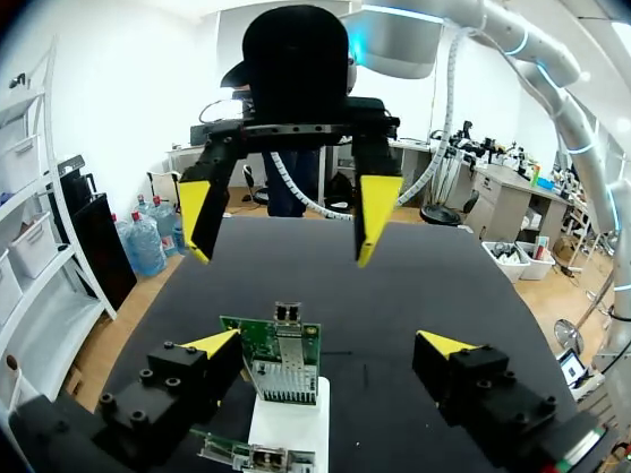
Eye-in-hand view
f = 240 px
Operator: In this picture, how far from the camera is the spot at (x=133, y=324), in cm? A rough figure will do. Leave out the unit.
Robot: 107
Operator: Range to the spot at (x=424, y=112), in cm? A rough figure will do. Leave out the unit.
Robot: 231
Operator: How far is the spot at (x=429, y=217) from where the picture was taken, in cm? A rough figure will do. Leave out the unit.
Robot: 151
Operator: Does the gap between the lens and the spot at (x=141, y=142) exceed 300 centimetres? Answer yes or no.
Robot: No
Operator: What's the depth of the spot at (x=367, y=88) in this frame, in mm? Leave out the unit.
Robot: 2273
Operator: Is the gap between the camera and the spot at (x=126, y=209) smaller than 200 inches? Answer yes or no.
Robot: Yes
